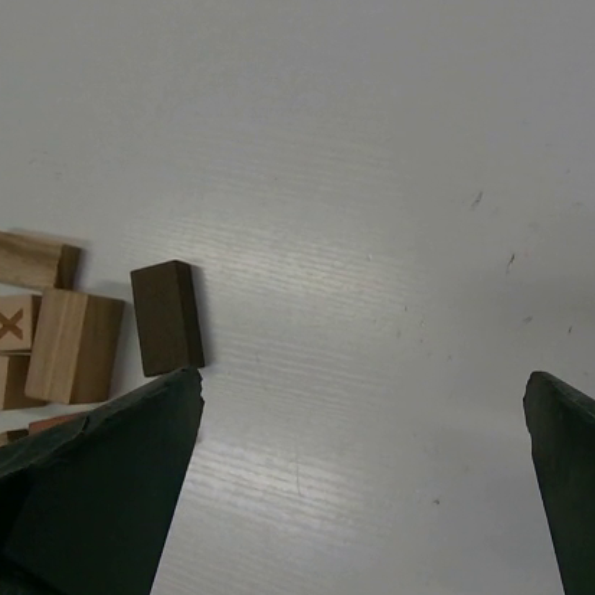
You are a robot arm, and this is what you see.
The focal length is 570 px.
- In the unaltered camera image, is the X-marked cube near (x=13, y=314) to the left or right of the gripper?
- left
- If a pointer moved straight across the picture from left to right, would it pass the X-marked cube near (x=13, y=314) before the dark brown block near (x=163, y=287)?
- yes
